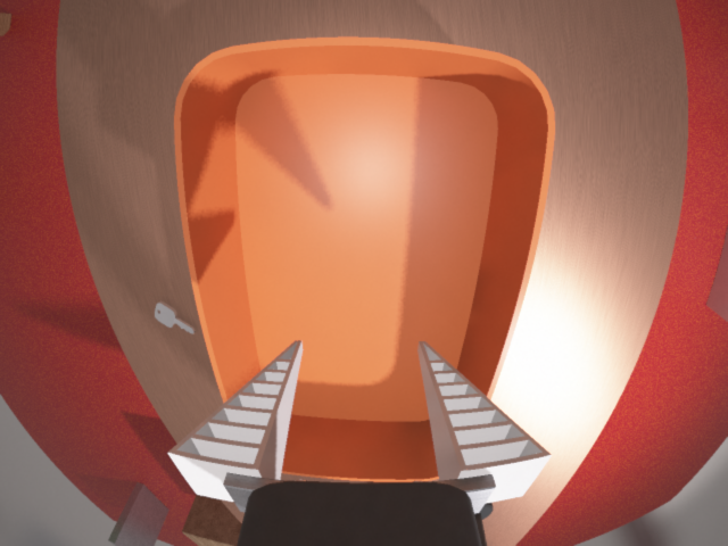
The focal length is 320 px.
The distance from the camera to the spot at (636,338) exceeds that to the spot at (438,175) by 0.055 m.
The bin at (361,229) and the key at (171,317) are 0.197 m apart.
Between the key at (171,317) and the bin at (361,229), the one closer to the camera is the bin.
The photo places the spot at (606,96) at a depth of 0.173 m.
The distance separating the spot at (438,175) and the spot at (377,245) is roughly 0.065 m.
